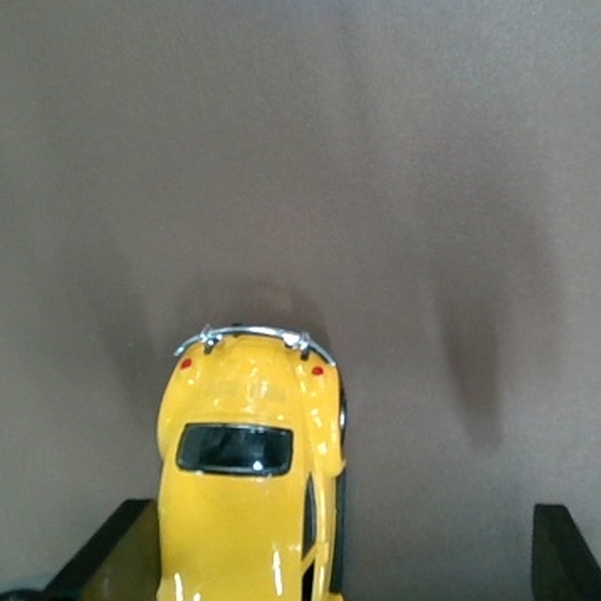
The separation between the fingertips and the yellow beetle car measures 0.038 metres.
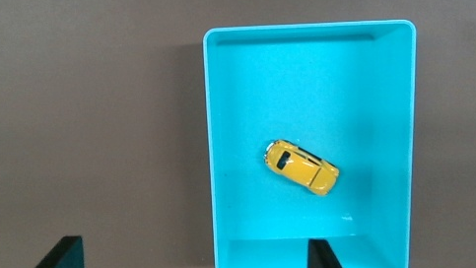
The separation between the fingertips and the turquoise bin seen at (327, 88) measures 0.419 metres.
